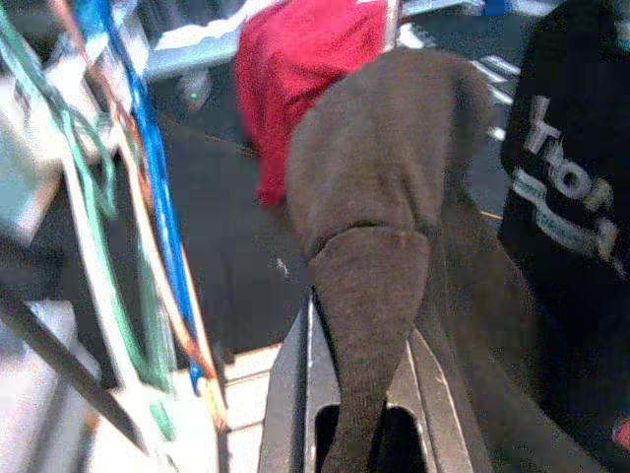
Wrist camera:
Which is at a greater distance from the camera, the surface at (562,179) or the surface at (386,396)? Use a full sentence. Of the surface at (562,179) and the surface at (386,396), the one sitting further away is the surface at (562,179).
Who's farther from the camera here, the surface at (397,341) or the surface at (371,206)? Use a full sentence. Of the surface at (397,341) and the surface at (371,206), the more distant from the viewpoint is the surface at (371,206).
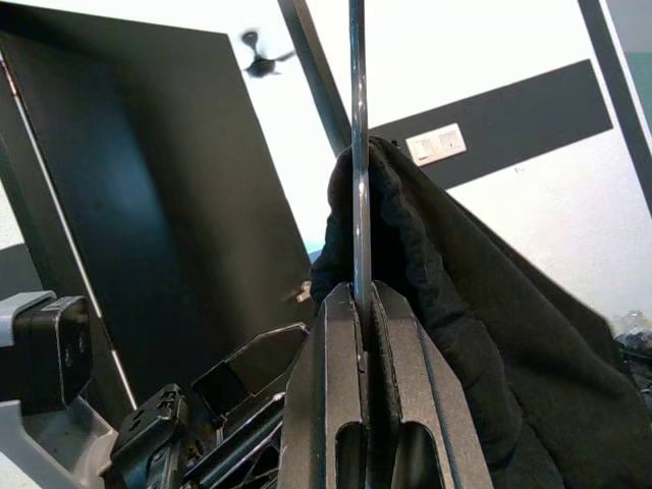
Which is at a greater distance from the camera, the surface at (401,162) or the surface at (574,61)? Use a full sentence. Of the surface at (401,162) and the surface at (574,61), the one sitting further away is the surface at (574,61).
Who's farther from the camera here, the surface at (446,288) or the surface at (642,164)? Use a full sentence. Of the surface at (446,288) and the surface at (642,164), the more distant from the viewpoint is the surface at (642,164).
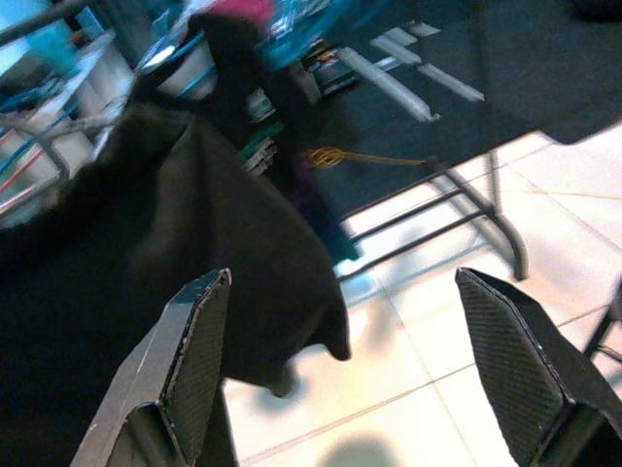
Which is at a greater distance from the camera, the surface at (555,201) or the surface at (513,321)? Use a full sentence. Of the surface at (555,201) and the surface at (513,321), the one sitting further away is the surface at (555,201).
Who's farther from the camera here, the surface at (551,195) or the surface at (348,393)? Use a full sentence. Of the surface at (551,195) and the surface at (348,393), the more distant from the viewpoint is the surface at (551,195).
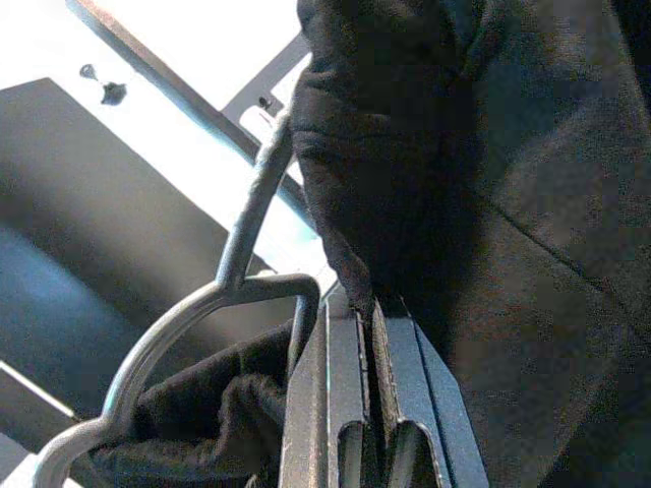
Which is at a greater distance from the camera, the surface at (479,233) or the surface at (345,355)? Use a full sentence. Of the surface at (479,233) and the surface at (345,355), the one sitting further away is the surface at (479,233).
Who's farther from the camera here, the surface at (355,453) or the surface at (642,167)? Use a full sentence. Of the surface at (355,453) and the surface at (642,167), the more distant from the viewpoint is the surface at (642,167).
